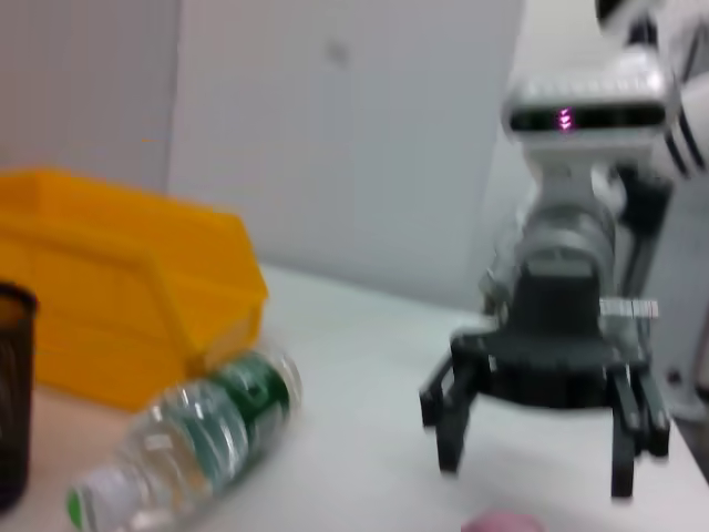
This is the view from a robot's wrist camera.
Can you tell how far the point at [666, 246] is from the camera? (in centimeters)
Its depth is about 186 centimeters.
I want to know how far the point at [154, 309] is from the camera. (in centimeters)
Somewhere near 43 centimeters.
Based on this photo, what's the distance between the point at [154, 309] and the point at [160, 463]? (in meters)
That's roughly 0.12 meters.
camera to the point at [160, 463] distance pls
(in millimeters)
Roughly 347 millimeters from the viewpoint.
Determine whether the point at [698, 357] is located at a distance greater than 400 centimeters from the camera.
Nope.
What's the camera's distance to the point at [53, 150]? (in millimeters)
Its depth is about 627 millimeters.
